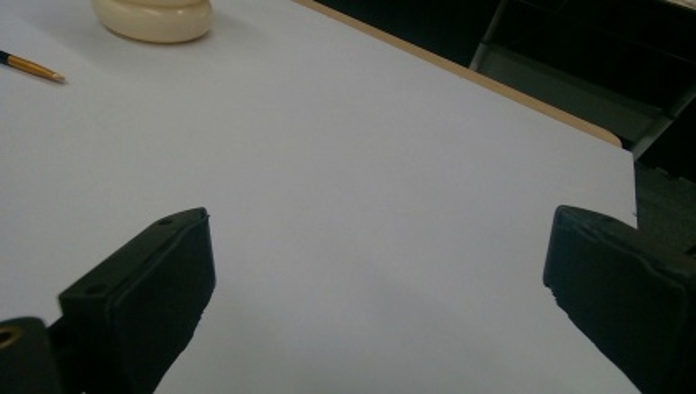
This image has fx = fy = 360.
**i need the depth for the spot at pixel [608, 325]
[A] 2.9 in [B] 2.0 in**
A

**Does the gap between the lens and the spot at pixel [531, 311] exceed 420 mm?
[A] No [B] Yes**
A

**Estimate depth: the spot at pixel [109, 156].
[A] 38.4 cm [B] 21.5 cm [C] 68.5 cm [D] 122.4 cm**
B

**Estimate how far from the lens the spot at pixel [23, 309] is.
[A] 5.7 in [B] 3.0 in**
A

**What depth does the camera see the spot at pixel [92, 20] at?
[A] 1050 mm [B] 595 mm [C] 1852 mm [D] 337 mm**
D

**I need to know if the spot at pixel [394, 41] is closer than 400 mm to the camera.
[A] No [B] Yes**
A

